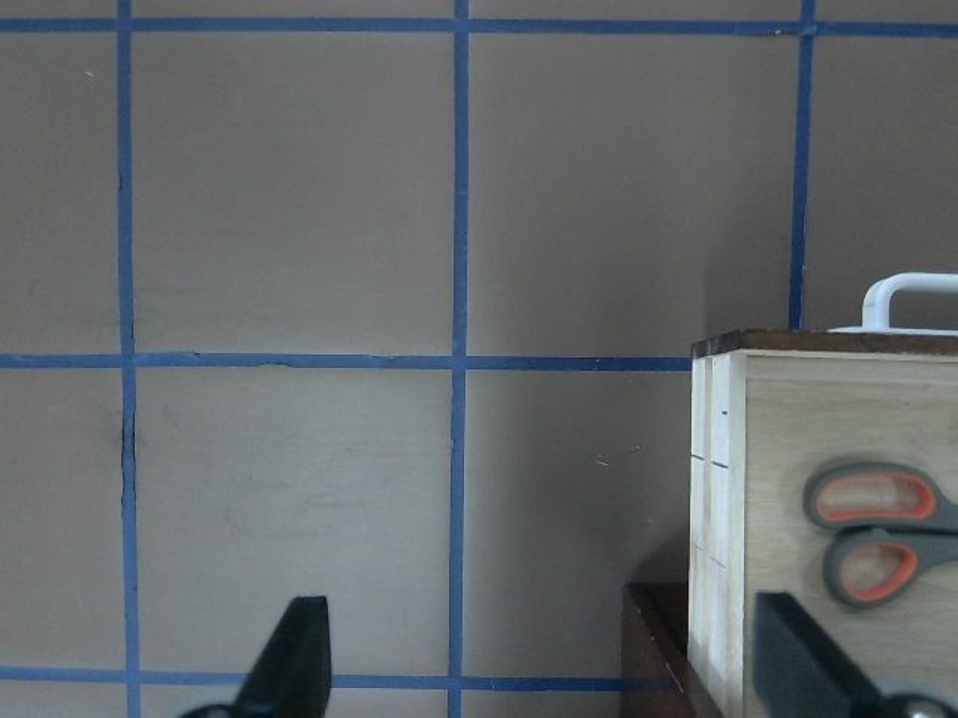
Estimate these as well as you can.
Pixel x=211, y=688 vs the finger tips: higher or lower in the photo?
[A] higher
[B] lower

B

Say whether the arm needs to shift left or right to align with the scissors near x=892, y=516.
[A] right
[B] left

A

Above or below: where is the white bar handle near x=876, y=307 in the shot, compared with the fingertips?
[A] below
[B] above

B

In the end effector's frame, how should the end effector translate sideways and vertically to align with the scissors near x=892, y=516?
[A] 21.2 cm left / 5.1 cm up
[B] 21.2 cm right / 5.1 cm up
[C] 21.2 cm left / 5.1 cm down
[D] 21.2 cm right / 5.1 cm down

D

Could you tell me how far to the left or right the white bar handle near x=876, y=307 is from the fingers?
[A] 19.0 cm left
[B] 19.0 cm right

B

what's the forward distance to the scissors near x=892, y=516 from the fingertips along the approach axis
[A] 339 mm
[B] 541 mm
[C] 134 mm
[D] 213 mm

D

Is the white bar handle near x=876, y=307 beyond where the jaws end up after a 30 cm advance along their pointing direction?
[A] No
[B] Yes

A

